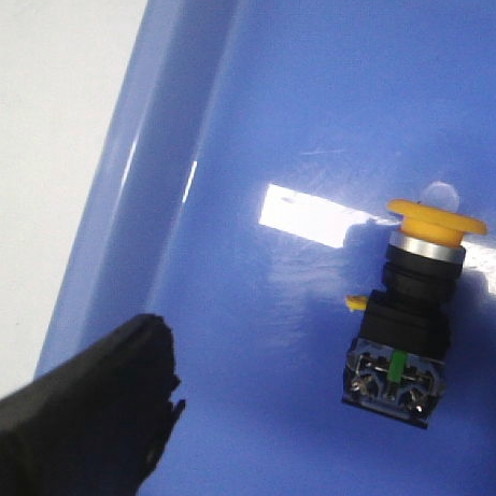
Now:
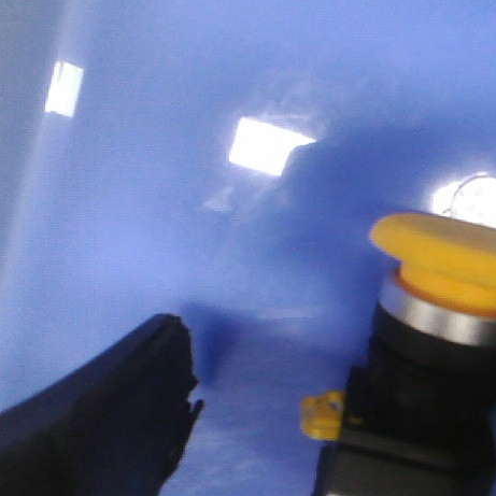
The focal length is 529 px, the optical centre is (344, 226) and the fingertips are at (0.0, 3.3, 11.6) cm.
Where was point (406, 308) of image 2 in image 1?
[404, 242]
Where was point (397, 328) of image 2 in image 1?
[399, 253]
